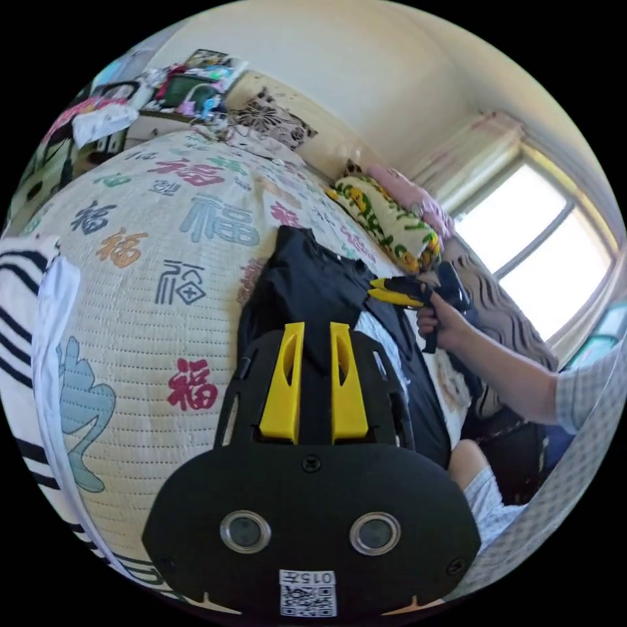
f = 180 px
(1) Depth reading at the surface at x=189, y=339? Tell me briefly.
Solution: About 155 mm from the camera.
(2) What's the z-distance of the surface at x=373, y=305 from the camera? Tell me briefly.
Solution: 438 mm.
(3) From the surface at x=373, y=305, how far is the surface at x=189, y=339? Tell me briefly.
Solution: Estimated: 392 mm.
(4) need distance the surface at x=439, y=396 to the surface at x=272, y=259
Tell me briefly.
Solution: ~616 mm
